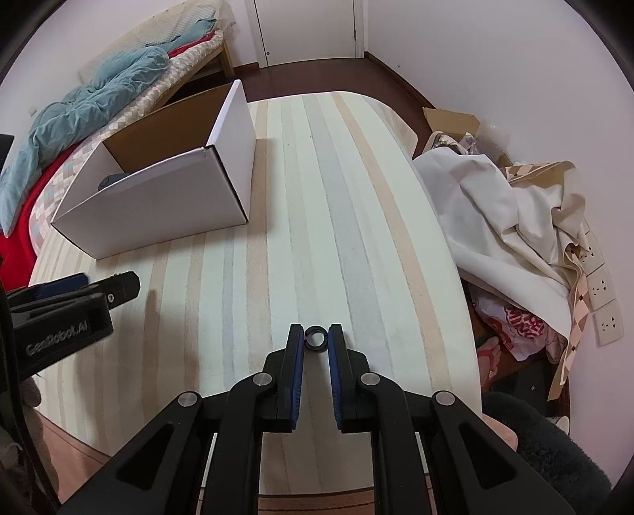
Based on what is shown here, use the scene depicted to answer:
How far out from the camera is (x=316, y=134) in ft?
0.716

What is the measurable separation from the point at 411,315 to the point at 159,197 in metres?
0.174

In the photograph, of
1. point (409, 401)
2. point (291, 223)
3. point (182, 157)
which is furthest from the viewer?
point (291, 223)

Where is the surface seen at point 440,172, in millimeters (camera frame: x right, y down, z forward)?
(315, -246, 527)

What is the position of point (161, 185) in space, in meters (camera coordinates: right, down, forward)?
(-0.095, -0.052, 0.123)

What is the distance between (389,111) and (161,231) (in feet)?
1.001

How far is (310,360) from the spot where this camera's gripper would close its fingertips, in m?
0.014

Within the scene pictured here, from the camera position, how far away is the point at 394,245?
15.4cm

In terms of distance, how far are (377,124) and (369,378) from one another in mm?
246

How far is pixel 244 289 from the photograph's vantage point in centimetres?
14.8

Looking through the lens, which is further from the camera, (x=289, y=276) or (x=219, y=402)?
(x=289, y=276)

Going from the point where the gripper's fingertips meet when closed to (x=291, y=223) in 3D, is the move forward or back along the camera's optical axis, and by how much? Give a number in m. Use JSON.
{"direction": "forward", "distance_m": 0.039}

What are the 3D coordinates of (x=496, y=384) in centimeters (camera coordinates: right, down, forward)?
(46.3, 29.4, 44.4)

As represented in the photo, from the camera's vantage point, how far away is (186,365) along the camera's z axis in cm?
12.8

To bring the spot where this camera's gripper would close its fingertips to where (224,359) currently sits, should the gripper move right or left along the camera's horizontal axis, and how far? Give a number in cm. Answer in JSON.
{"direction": "left", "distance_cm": 5.4}

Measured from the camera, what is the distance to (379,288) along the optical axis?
0.464 ft

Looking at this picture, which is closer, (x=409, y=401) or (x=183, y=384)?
(x=409, y=401)

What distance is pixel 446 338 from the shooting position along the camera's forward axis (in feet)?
0.405

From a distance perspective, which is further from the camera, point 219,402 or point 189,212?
point 189,212

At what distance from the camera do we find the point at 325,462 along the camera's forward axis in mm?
100

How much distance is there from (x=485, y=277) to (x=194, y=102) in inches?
22.48

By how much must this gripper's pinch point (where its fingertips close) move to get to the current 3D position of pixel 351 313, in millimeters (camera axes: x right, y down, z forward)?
(19, -11, 7)

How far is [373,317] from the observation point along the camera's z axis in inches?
5.26

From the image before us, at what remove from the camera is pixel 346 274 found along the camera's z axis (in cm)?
14.7

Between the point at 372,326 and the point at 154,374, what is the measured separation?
0.471 feet

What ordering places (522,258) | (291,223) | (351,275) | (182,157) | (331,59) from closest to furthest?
(182,157), (351,275), (291,223), (522,258), (331,59)

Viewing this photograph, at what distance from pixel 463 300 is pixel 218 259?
0.164 metres
